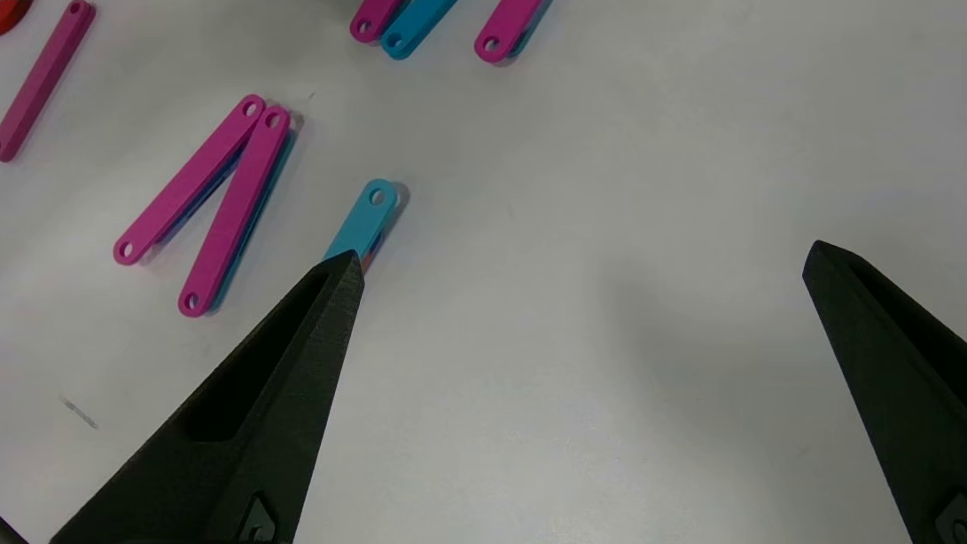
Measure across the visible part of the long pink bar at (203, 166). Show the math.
True span: about 12.9 cm
Endpoints: (119, 263), (262, 100)
Apparent span = sqrt((262 - 119)^2 + (263 - 100)^2) = 217 px
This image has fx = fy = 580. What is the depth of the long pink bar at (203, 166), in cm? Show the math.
Depth = focal length * true span / apparent span = 580 * 12.9 / 217 = 34.5 cm
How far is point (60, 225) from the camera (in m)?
0.374
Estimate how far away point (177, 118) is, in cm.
36.7
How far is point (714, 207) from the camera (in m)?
0.266
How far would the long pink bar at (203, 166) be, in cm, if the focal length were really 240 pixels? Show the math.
Depth = focal length * true span / apparent span = 240 * 12.9 / 217 = 14.3 cm
